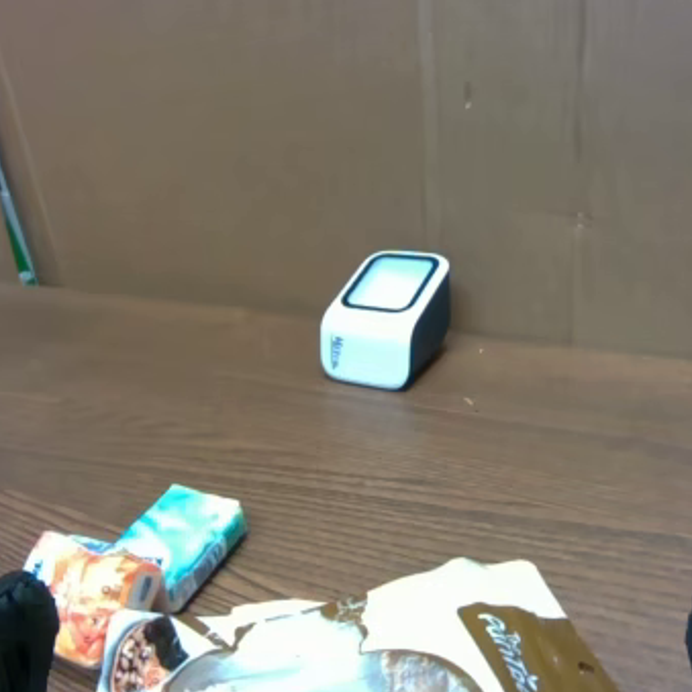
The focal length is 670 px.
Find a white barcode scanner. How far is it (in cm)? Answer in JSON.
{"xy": [386, 321], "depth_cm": 56.3}
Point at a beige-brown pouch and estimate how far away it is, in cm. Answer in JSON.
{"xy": [495, 644], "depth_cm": 28.5}
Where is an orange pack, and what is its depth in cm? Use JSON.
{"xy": [92, 595], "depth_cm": 31.7}
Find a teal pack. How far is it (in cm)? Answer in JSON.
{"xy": [182, 539], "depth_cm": 36.9}
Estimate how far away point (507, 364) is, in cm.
60.7
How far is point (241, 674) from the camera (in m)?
0.29
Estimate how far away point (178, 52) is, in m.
0.72
